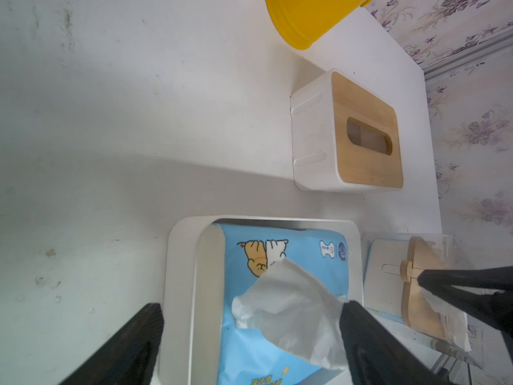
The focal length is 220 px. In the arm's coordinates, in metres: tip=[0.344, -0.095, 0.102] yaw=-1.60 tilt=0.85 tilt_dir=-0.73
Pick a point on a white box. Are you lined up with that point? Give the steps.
White box: at (310, 133)
Where the gripper would land, going straight down: (181, 273)
Error right in the image ≈ 0.129 m
Error up in the image ≈ 0.128 m
Image right, in the arm's axes = (cos(yaw), sin(yaw)) = (cos(-1.60), sin(-1.60)) = (-0.029, -1.000)
Image up, in the arm's axes = (-sin(yaw), cos(yaw)) = (1.000, -0.029)
Move = error right × image right + error up × image up = 0.129 × (-0.029, -1.000) + 0.128 × (1.000, -0.029) = (0.124, -0.133) m
Goal = tip + move = (0.344, -0.095) + (0.124, -0.133) = (0.468, -0.228) m
Distance to move = √(0.124² + (-0.133)²) = 0.182 m
Lined up (within 0.02 m)? 0.182 ≥ 0.02, so no
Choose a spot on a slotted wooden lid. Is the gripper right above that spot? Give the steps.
Slotted wooden lid: at (355, 97)
Where the gripper would land, going straight down: (181, 273)
Error right in the image ≈ 0.179 m
Error up in the image ≈ 0.173 m
Image right, in the arm's axes = (cos(yaw), sin(yaw)) = (cos(-1.60), sin(-1.60)) = (-0.029, -1.000)
Image up, in the arm's axes = (-sin(yaw), cos(yaw)) = (1.000, -0.029)
Move = error right × image right + error up × image up = 0.179 × (-0.029, -1.000) + 0.173 × (1.000, -0.029) = (0.168, -0.184) m
Goal = tip + move = (0.344, -0.095) + (0.168, -0.184) = (0.512, -0.279) m
Distance to move = √(0.168² + (-0.184)²) = 0.249 m
Lined up (within 0.02 m)? 0.249 ≥ 0.02, so no
